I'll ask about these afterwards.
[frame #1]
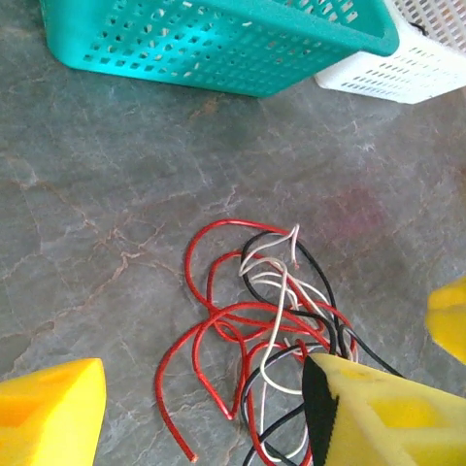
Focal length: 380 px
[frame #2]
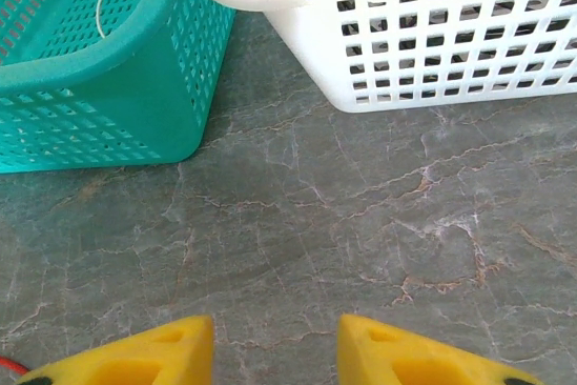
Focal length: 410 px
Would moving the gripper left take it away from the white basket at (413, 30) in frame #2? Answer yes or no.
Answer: yes
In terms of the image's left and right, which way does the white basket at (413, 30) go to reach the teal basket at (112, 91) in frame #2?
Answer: left
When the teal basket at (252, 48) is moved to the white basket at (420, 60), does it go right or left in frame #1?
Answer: right
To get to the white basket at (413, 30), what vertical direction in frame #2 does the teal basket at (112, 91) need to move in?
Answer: up
